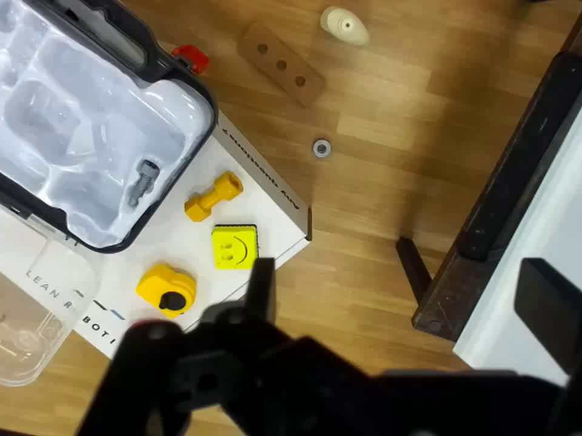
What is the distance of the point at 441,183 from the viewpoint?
2.022 ft

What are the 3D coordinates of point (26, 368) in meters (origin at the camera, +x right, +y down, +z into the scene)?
(-0.446, 0.255, 0.777)

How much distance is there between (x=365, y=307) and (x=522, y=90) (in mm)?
382

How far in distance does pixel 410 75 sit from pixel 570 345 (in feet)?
1.641

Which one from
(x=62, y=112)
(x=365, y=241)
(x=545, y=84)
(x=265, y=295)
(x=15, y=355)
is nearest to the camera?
(x=265, y=295)

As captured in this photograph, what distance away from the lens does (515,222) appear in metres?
0.406

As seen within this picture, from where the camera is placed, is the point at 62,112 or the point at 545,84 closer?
the point at 545,84

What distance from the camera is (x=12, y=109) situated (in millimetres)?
485

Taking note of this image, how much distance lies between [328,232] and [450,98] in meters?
0.250

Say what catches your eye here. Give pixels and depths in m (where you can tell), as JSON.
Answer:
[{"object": "brown strip", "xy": [282, 62], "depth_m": 0.569}, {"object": "yellow smiley block", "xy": [234, 247], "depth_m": 0.528}, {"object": "small grey ring", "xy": [321, 149]}, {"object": "white bottle", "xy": [346, 27], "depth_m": 0.472}, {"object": "grey screw", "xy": [144, 181], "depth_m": 0.491}, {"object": "dark ledge", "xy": [527, 157], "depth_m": 0.387}]

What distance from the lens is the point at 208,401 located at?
0.383ft

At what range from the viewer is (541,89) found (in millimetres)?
373

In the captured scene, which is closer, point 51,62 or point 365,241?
point 51,62

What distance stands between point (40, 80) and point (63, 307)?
0.309 m

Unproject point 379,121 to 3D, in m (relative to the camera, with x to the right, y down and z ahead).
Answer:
(0.119, -0.130, 0.591)

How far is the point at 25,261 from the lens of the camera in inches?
23.74

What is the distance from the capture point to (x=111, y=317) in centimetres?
61.1

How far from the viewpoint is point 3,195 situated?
52.5 cm
